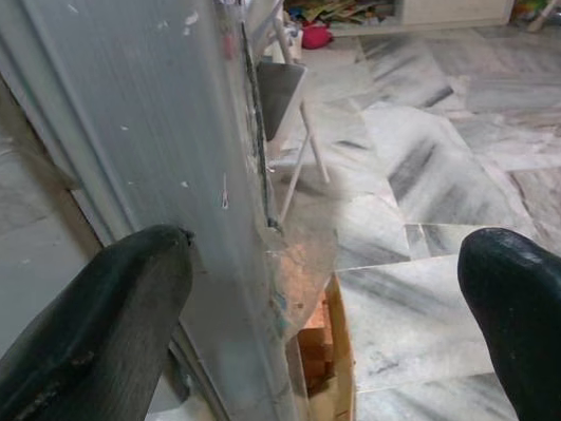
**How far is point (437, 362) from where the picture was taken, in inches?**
34 inches.

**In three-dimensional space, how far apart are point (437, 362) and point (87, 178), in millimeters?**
916 millimeters.

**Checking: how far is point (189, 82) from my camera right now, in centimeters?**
8 centimeters.

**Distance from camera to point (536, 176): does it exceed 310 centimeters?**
Nope.

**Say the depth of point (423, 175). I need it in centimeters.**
129 centimeters.

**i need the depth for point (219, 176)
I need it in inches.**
4 inches.

